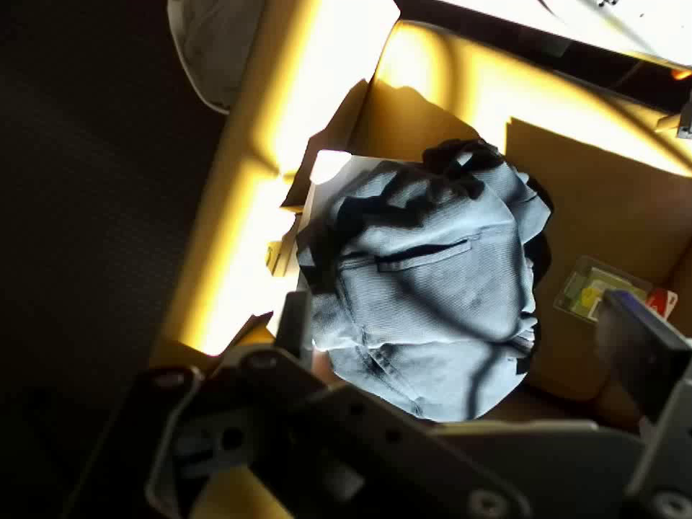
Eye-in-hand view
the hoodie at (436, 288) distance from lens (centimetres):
65.3
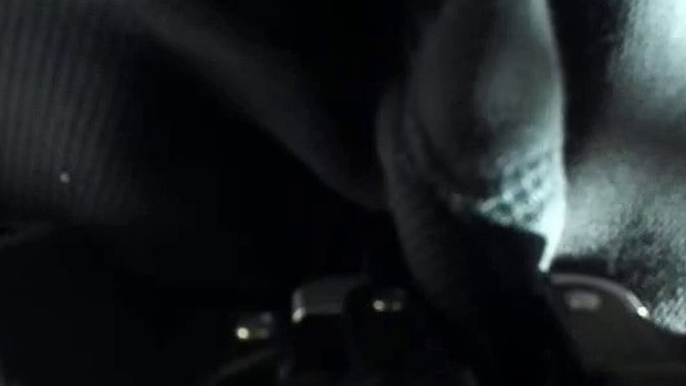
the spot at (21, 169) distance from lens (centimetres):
12.0
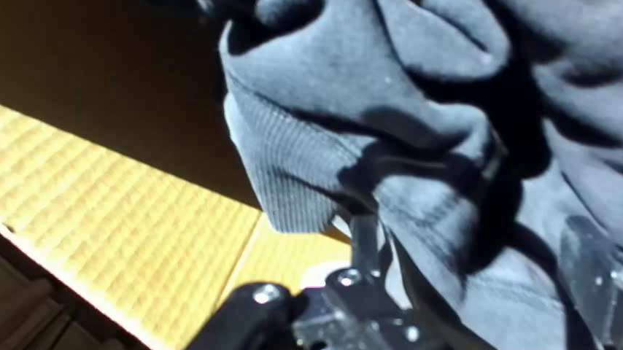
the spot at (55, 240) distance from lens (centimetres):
20.9
